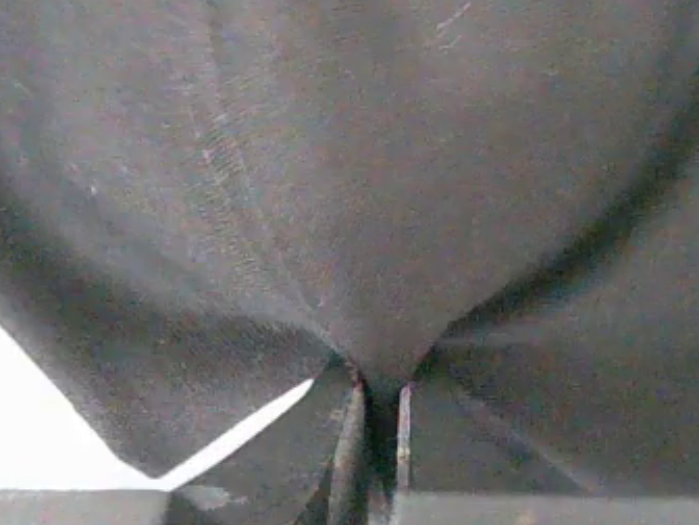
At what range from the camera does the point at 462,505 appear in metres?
0.034

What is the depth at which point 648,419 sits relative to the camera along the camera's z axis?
0.163m

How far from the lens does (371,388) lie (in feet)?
0.372

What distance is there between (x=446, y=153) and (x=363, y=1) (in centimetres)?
3.4

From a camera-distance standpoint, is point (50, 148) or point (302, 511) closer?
point (302, 511)

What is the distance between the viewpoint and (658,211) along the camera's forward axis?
162 millimetres

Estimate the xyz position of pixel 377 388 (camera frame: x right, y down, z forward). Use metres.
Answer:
(0.004, 0.017, 0.114)

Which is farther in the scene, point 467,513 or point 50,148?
point 50,148

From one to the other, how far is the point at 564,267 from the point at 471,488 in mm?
95

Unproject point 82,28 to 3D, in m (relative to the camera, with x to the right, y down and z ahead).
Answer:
(-0.058, -0.051, 0.181)

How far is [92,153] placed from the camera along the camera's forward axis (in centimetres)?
18.1

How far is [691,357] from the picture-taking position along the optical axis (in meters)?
0.163

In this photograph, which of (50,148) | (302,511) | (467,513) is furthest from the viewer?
(50,148)

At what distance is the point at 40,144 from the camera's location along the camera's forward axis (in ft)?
0.611

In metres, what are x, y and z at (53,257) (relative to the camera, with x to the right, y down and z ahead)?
(-0.066, -0.001, 0.188)

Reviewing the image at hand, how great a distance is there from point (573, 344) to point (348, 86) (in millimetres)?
69

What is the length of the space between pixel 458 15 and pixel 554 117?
0.028m

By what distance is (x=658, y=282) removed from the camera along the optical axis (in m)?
0.162

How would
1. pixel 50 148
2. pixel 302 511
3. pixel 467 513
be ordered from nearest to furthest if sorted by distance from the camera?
pixel 467 513 → pixel 302 511 → pixel 50 148

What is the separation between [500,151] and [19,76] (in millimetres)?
108

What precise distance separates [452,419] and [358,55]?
8.9 centimetres

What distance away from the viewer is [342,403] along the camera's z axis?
0.346 ft
